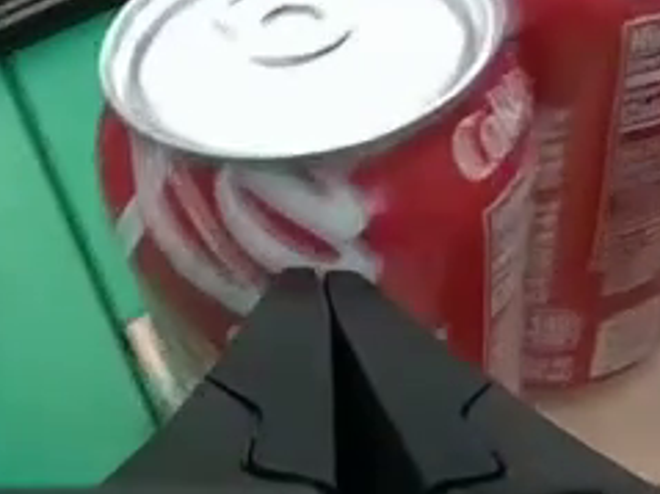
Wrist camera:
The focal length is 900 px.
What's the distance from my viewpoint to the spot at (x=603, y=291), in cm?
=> 18.8
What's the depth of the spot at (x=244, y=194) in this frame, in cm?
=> 12.4
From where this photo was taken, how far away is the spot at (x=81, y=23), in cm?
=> 43.6
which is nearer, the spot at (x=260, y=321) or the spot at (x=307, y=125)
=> spot at (x=260, y=321)
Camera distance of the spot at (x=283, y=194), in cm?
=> 12.4
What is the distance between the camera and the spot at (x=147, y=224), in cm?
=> 13.2
